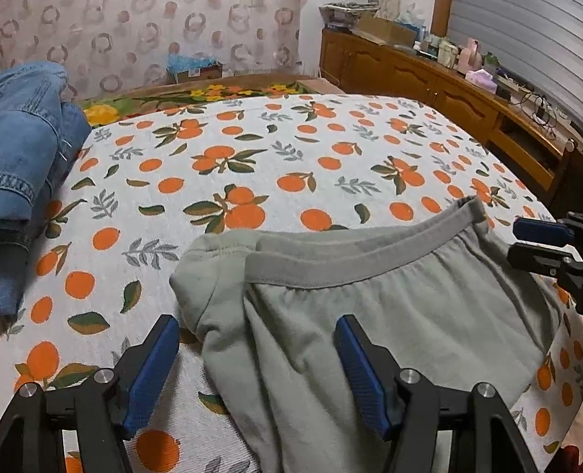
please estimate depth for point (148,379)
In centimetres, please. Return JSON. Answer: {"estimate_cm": 7.5}
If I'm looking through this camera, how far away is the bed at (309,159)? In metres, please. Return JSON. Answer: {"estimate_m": 0.243}
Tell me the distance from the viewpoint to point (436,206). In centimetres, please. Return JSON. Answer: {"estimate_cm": 22.3}
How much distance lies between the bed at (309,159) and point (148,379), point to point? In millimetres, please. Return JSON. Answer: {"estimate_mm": 213}
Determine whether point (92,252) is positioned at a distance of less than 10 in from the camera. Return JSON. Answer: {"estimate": true}
